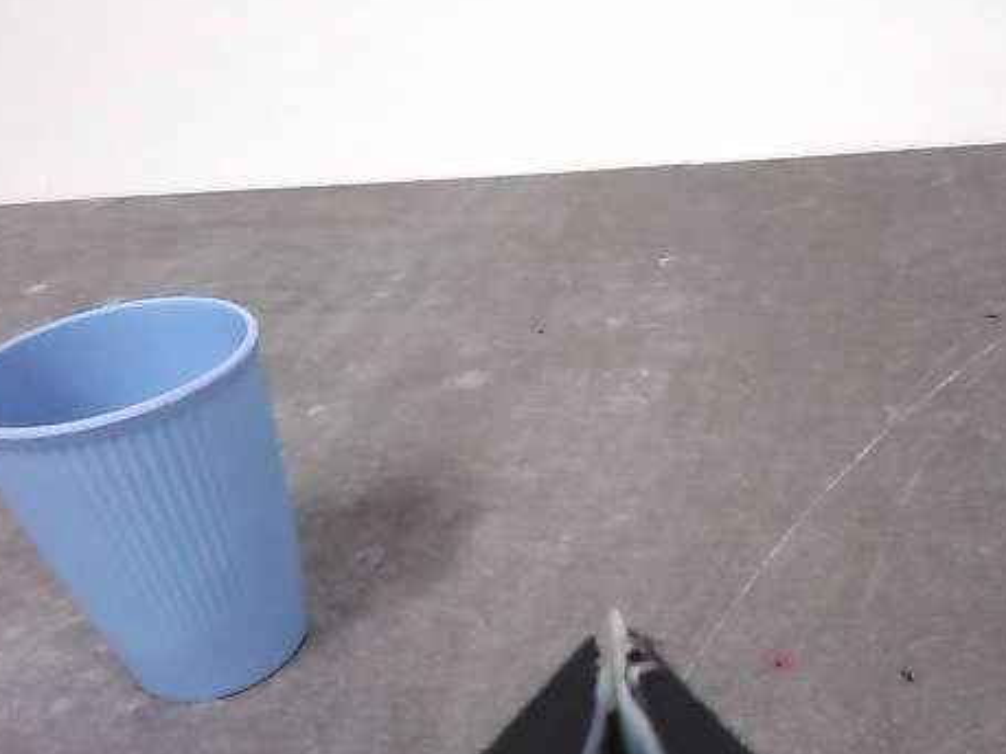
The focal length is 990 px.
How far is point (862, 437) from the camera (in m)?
0.392
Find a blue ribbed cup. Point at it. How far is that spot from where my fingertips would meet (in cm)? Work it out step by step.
Where the fingertips would meet: pixel (614, 661), depth ~ 13.4 cm
Blue ribbed cup: pixel (119, 428), depth ~ 24.8 cm
Forward = object depth - fingertip depth = 24.8 - 13.4 = 11.4 cm
Right of the fingertips ~ -12.4 cm
Down from the fingertips ~ -3.6 cm
Distance = sqrt(forward**2 + right**2 + down**2) = sqrt(11.4**2 + (-12.4)**2 + (-3.6)**2) = 17.2 cm
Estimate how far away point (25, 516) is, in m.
0.268
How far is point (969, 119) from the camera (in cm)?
67.0
